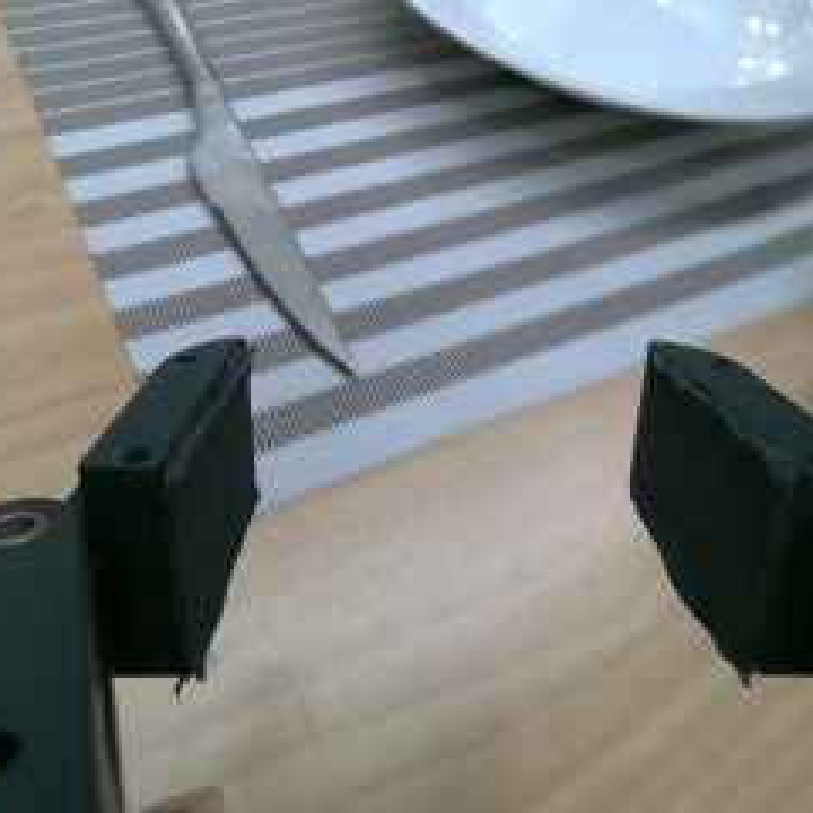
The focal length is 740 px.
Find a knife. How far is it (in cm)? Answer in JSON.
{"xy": [248, 188], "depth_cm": 22.9}
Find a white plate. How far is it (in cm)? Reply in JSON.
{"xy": [679, 42], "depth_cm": 29.8}
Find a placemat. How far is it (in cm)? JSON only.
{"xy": [496, 255], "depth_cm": 22.7}
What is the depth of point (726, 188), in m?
0.259
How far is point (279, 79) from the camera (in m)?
0.266
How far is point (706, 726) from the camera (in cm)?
15.6
